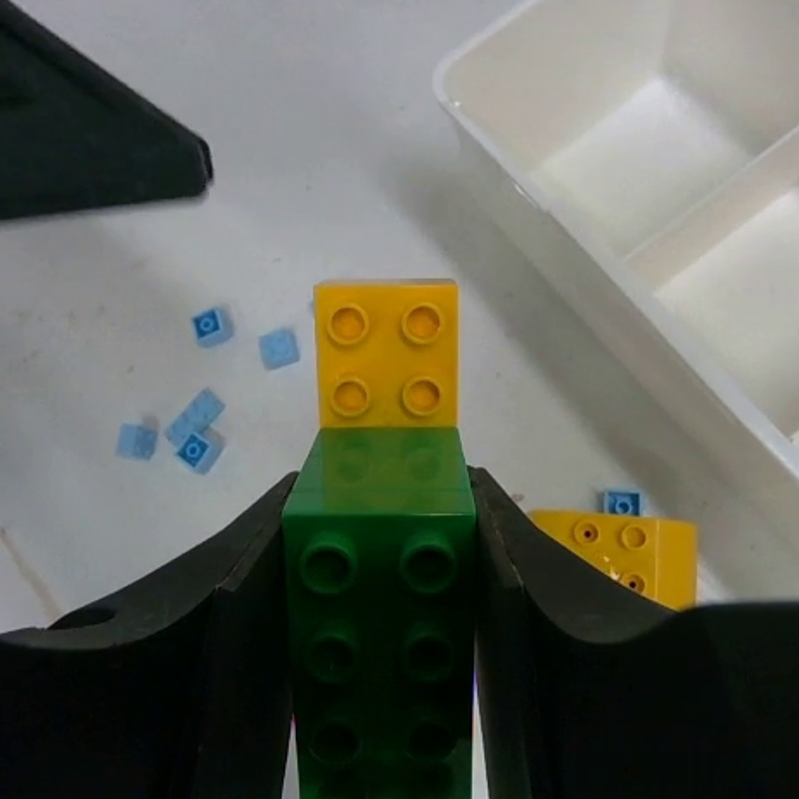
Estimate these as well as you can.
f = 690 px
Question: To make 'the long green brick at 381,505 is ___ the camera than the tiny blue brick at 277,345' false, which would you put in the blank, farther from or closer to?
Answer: farther from

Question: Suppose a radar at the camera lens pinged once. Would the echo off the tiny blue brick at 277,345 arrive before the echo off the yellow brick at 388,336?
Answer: no

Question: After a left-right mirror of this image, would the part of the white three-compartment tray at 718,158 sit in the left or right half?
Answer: left

